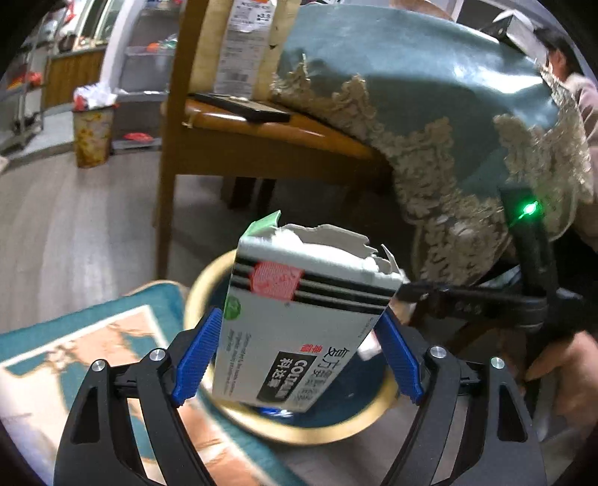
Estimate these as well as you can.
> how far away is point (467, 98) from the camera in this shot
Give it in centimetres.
About 20.3 cm.
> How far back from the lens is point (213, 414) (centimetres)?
About 15.6 cm.
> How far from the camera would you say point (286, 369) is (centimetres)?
About 11.8 cm.
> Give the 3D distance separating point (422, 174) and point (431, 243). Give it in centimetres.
About 11.7 cm.
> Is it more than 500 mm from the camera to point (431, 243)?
No.
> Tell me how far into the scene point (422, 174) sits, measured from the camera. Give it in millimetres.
About 337 mm.
